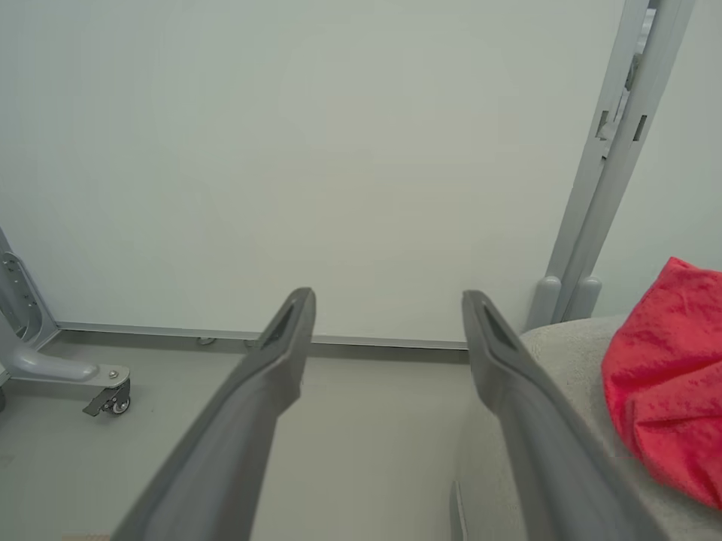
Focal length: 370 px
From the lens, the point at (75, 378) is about 636 mm away.
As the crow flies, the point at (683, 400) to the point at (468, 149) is 413 mm.
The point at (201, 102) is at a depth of 518 mm.
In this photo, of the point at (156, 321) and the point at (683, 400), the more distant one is the point at (156, 321).
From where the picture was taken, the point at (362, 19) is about 454 mm away.
